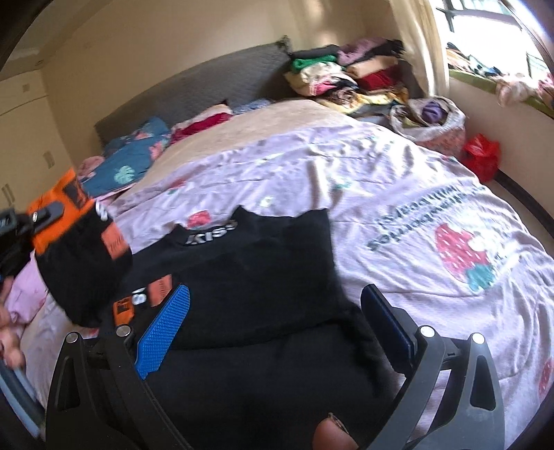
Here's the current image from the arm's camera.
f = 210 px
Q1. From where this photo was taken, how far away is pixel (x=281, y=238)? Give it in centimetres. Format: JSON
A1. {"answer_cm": 29.1}

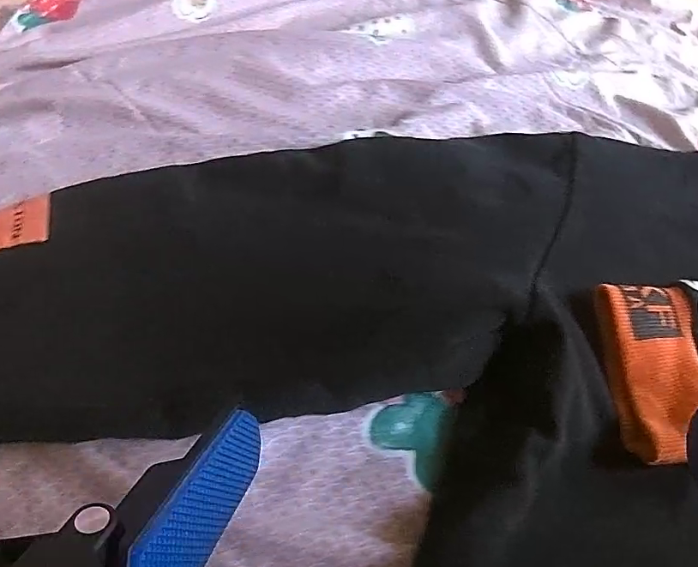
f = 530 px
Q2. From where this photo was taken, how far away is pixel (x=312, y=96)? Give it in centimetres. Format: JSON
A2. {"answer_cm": 29.0}

